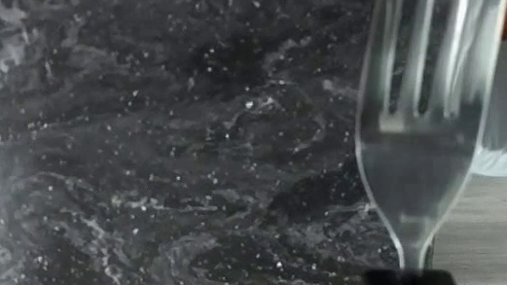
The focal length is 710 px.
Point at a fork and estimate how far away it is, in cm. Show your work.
Location: (417, 140)
Edges: (364, 66), (489, 89)
Size in pixels = √((489 − 364)² + (89 − 66)²) = 127 px
Actual size ≈ 3.1 cm
Distance = focal length × actual size ÷ size in pixels = 710 × 3.1 ÷ 127 = 17.3 cm
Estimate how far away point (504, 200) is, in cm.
140.9
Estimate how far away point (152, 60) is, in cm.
31.6
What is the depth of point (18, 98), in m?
0.314
